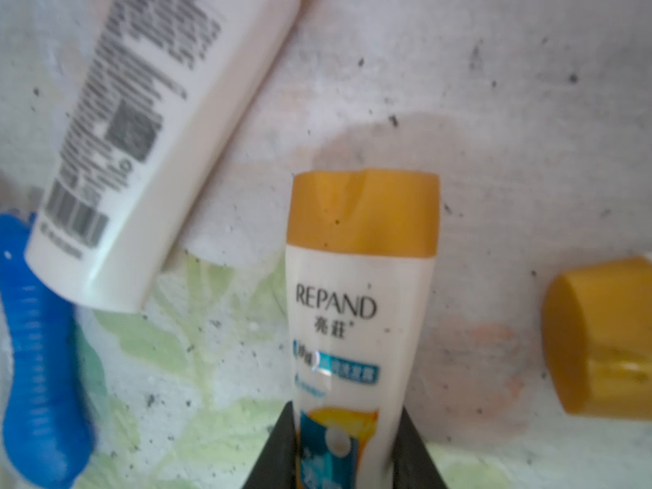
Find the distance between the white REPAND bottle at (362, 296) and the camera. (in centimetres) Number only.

6.5

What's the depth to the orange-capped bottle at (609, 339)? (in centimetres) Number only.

6.1

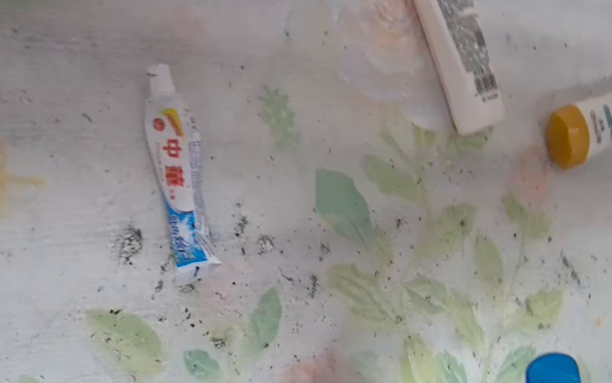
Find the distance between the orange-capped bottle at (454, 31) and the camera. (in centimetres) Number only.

33.9

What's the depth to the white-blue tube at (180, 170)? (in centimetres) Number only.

26.5

